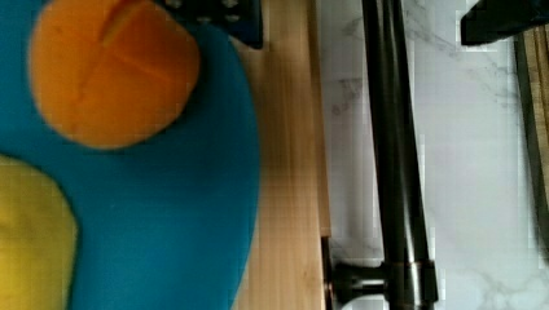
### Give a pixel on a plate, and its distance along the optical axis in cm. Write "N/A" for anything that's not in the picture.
(x=168, y=212), 16.7cm

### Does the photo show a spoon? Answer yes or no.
no

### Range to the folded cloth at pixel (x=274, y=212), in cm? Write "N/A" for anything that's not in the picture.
N/A

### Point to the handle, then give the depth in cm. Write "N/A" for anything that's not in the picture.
(x=395, y=160), 20.4cm

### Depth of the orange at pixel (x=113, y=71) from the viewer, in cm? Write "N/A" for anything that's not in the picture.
12.7

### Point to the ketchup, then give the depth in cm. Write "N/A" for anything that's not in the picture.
N/A

